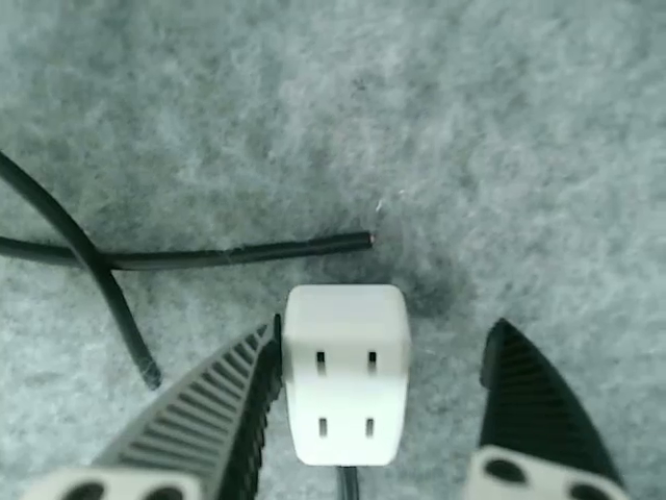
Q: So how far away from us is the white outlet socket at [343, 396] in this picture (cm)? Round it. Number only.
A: 11
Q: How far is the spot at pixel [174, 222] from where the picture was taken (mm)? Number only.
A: 128
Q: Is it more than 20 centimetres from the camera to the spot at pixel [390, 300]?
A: no
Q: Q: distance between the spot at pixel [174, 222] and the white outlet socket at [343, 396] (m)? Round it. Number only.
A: 0.06
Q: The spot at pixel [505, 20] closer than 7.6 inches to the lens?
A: yes
